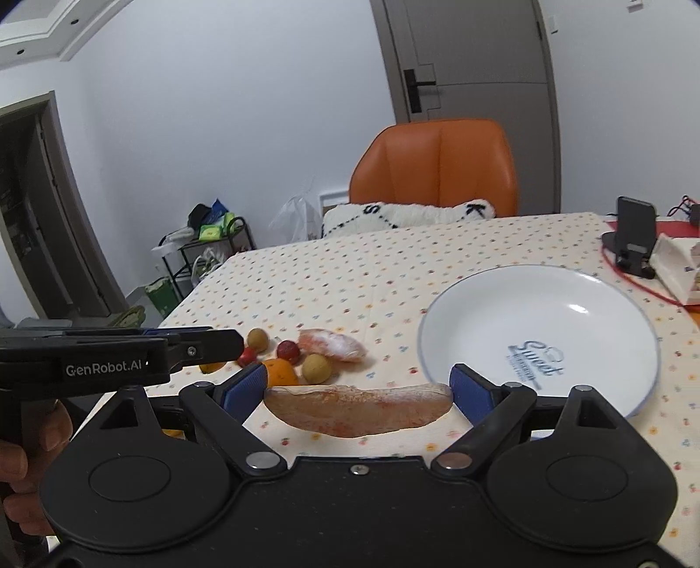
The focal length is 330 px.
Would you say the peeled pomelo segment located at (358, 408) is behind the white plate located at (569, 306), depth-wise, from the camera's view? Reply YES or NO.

NO.

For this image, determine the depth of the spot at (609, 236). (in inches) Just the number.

15.2

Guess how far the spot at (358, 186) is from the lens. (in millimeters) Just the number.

880

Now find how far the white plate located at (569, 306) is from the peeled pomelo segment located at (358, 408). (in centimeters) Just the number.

25.3

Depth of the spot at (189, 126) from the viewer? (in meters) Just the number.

1.629

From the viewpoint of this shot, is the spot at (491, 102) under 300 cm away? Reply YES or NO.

YES.

